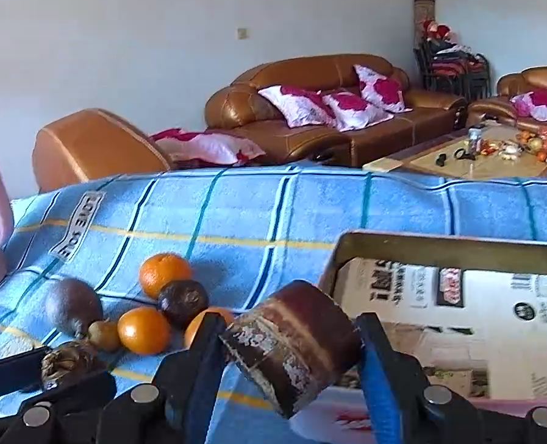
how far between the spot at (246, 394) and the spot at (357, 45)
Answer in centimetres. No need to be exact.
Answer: Approx. 367 cm.
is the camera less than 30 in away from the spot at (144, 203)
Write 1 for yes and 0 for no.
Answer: 1
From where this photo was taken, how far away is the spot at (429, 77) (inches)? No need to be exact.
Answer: Approx. 138 in.
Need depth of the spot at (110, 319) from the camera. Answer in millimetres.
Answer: Approx. 287 mm.
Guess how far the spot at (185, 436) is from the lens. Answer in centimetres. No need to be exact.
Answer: Approx. 7 cm.
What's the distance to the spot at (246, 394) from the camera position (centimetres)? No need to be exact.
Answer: Approx. 21 cm.
